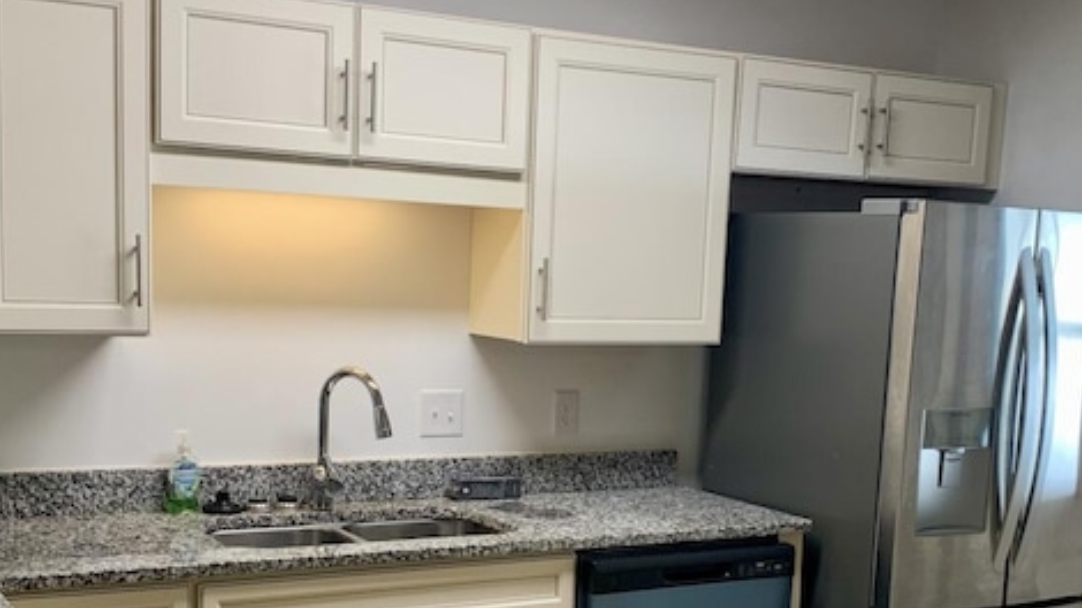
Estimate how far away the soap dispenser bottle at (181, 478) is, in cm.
344.3
